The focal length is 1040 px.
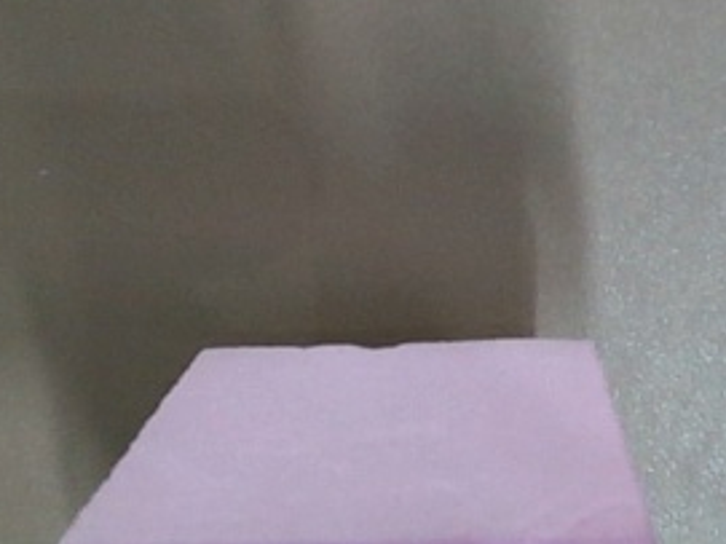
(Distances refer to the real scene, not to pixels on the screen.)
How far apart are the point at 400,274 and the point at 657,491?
62 millimetres

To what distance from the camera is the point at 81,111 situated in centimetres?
17.8

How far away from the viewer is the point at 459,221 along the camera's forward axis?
179 millimetres

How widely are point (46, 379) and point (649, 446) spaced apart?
0.354 feet

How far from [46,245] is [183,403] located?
51 mm

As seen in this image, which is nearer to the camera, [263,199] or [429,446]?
[429,446]

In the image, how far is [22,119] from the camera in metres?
0.179

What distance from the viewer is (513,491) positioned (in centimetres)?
11.7

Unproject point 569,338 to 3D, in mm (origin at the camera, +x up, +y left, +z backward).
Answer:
(-12, -37, -184)

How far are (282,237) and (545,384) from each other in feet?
0.184

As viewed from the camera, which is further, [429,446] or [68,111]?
[68,111]

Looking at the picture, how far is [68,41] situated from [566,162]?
0.086 metres

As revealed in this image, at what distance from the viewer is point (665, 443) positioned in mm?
188

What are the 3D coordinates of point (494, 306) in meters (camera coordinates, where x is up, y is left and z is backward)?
(-0.006, -0.023, -0.183)

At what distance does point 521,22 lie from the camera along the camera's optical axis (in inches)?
6.65

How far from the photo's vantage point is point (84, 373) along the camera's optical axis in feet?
0.625

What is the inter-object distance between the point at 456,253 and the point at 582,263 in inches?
0.87

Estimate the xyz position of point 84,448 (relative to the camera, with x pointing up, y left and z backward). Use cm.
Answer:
(-3.1, 4.9, -19.4)

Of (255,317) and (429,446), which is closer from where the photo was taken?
(429,446)

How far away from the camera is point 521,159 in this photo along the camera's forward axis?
0.175 metres

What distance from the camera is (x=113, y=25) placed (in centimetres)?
17.3
